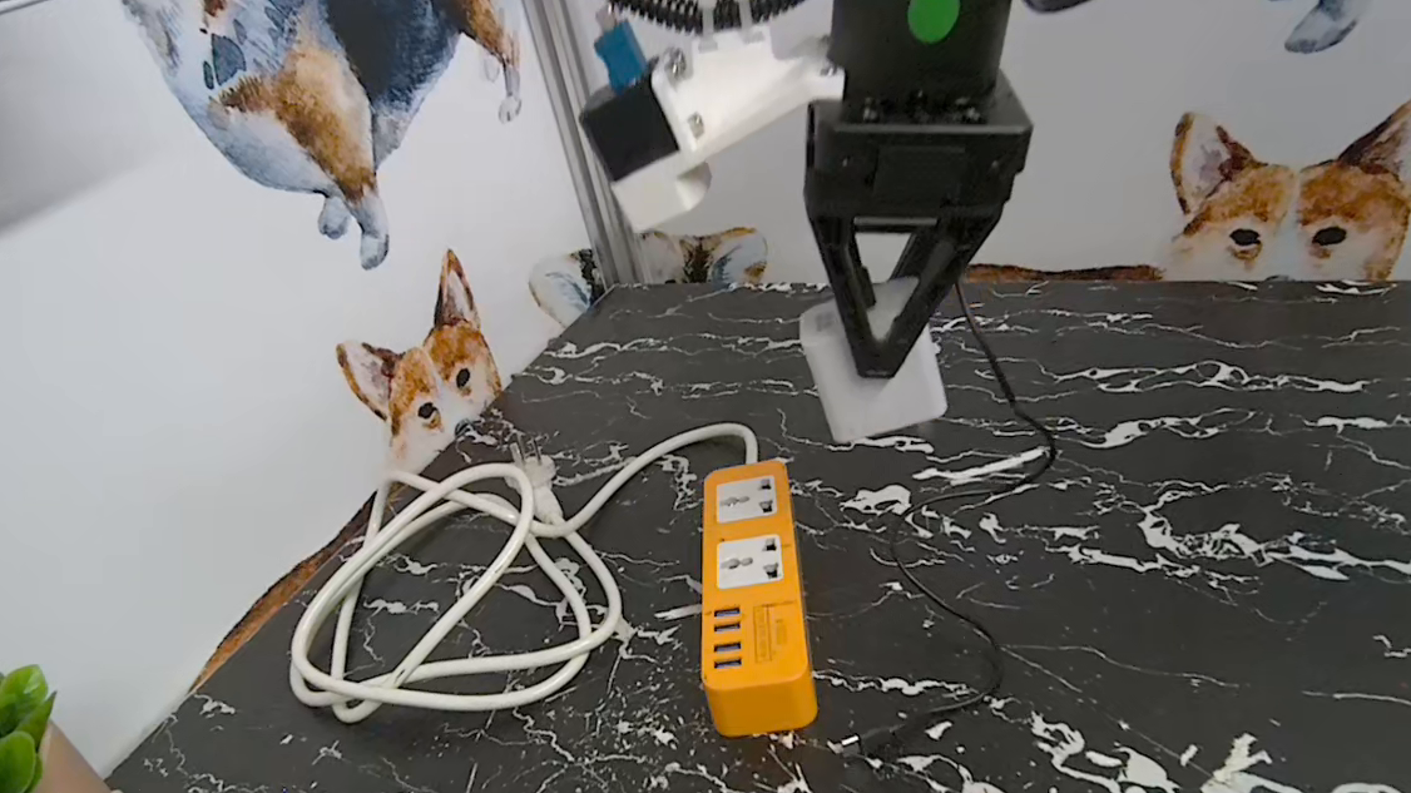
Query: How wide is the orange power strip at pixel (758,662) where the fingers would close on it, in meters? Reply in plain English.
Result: 0.047 m, roughly.
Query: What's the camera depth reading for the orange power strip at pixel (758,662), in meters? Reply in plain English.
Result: It's roughly 0.382 m from the lens.
